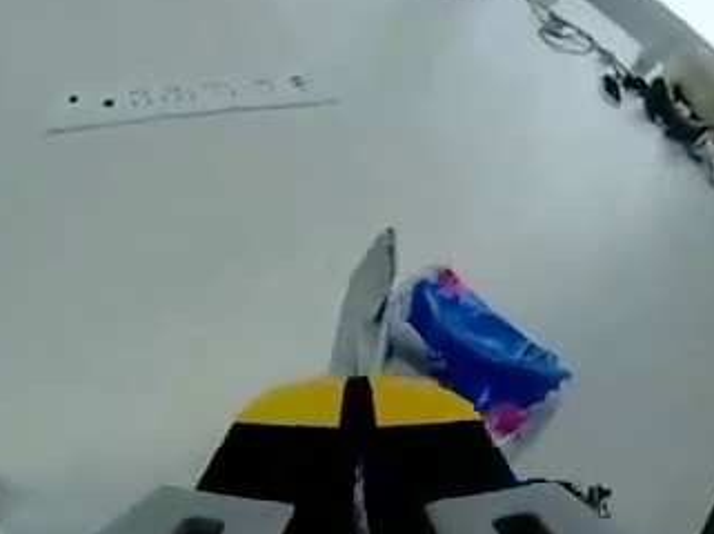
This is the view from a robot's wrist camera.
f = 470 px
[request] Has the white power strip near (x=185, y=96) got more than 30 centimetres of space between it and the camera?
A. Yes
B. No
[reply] A
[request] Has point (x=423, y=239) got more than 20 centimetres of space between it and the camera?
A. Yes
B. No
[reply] A
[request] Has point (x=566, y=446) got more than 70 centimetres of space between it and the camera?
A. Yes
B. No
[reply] B
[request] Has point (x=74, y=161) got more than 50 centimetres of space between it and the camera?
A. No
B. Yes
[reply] A
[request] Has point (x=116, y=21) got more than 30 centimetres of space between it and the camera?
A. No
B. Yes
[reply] B
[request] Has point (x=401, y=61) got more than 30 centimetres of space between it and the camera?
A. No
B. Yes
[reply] B
